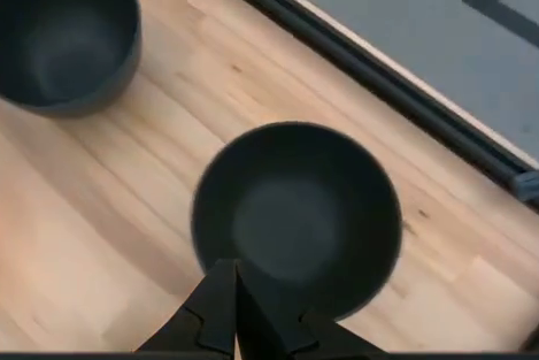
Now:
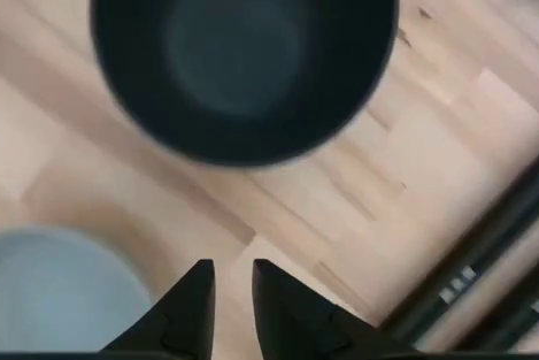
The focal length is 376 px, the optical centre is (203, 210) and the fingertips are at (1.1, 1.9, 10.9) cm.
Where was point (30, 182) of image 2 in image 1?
[111, 322]
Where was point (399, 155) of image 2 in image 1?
[415, 320]
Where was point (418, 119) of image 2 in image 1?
[428, 291]
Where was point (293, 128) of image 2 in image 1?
[333, 296]
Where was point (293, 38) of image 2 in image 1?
[328, 228]
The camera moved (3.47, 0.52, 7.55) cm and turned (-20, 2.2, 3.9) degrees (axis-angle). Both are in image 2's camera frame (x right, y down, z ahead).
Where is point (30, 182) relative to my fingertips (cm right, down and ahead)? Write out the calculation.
In image 1: (111, 322)
Lens distortion: small
Corrected for the turn = (111, 322) rotated by (20, -2.2, -3.9) degrees = (103, 194)
Parallax in x = 103 - 30 = 73 px
Pixels from centre = 103 - 203 = -100 px
Depth = (focal length · move right - pixels from centre · move ahead) / parallax = (376 · 3.47 - (-100) · 7.55) / 73 = (1304.72 - (-755)) / 73 = 2059.72 / 73 = 28.2 cm
Right of the camera = (x - centre x) · depth / focal length = (30 - 203) · 28.2 / 376 = -13.0 cm
Down from the camera = (y - centre y) · depth / focal length = (182 - 210) · 28.2 / 376 = -2.1 cm
From the fingertips = (right, down, depth) - fingertips = (-13.0, -2.1, 28.2) - (1.1, 1.9, 10.9) = (-14.1, -4.0, 17.3) cm
Between the fingers? no
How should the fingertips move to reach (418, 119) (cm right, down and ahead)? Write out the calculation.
In image 1: (428, 291)
Lens distortion: small, but there's too little parallax to triangulate reliably
Estimated depth ≈ 26.2 cm
Right of the camera ≈ 15.2 cm
Down from the camera ≈ -6.4 cm
From the fingertips = (right, down, depth) - fingertips = (15.2, -6.4, 26.2) - (1.1, 1.9, 10.9) = (14.1, -8.3, 15.3) cm
Between the fingers? no
